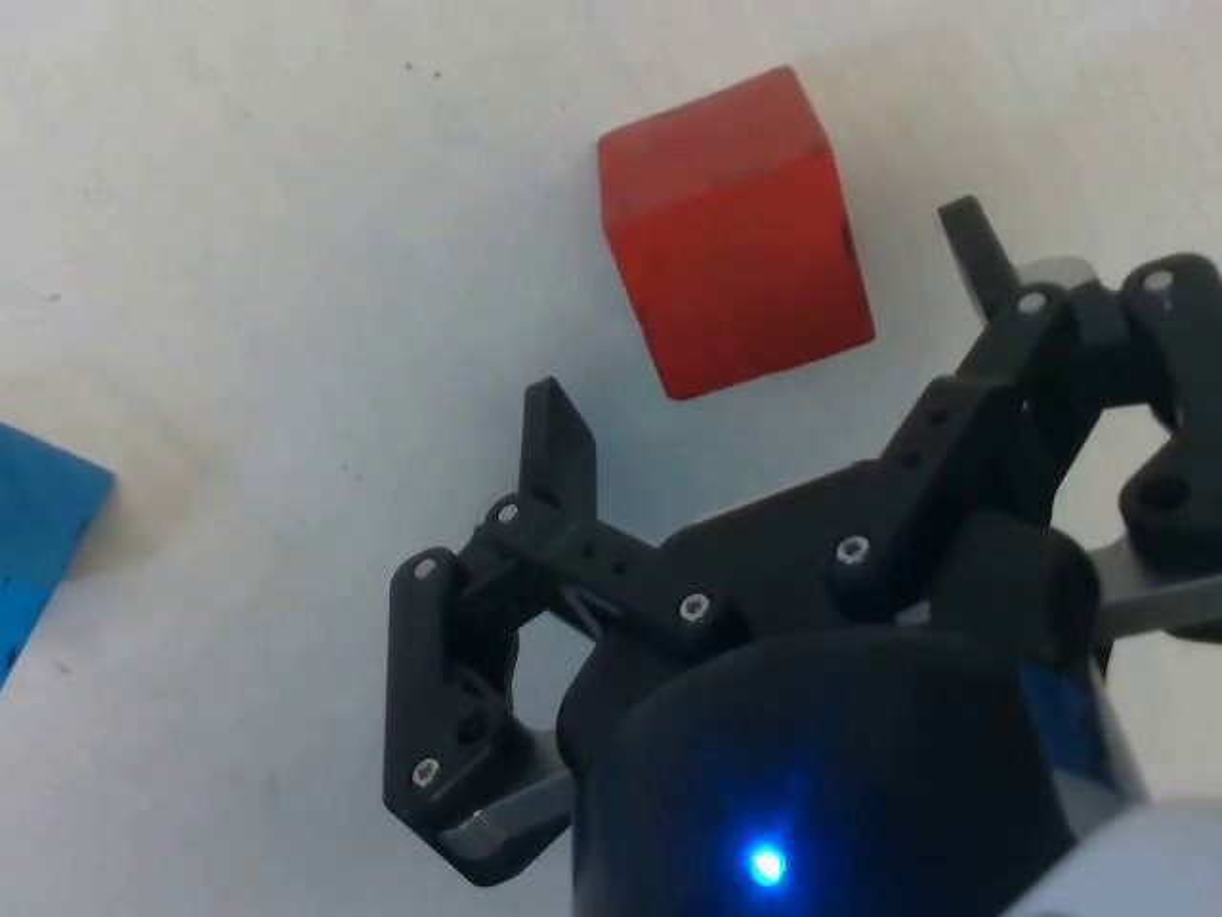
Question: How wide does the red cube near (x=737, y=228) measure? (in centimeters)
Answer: 5 centimeters

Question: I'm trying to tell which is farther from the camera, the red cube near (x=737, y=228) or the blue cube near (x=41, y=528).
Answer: The blue cube

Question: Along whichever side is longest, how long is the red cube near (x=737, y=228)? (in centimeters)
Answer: 7 centimeters

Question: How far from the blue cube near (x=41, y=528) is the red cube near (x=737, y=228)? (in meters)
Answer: 0.20 meters

